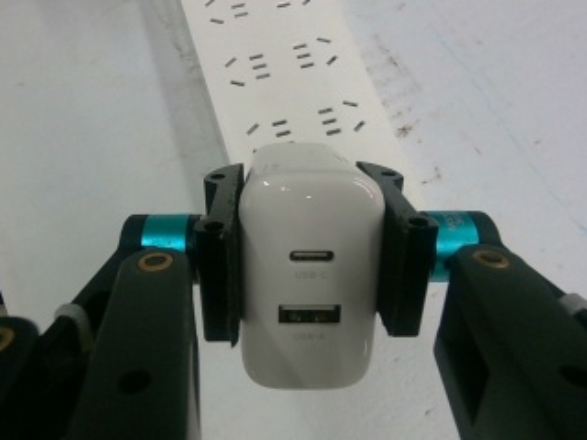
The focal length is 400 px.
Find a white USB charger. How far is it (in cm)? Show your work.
Pixel: (310, 275)
Opposite edges: (243, 265), (379, 267)
Size in pixels = √((379 - 243)² + (267 - 265)²) = 136 px
Physical size ≈ 3.2 cm
Distance from the camera = focal length × physical size / size in pixels = 400 × 3.2 / 136 = 9.4 cm
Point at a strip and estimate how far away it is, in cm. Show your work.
Pixel: (283, 83)
Opposite edges: (216, 113), (364, 68)
Size in pixels = √((364 - 216)² + (113 - 68)²) = 155 px
Physical size ≈ 8.4 cm
Distance from the camera = focal length × physical size / size in pixels = 400 × 8.4 / 155 = 21.7 cm
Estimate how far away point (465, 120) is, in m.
0.24
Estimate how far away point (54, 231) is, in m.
0.22
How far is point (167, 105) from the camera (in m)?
0.24
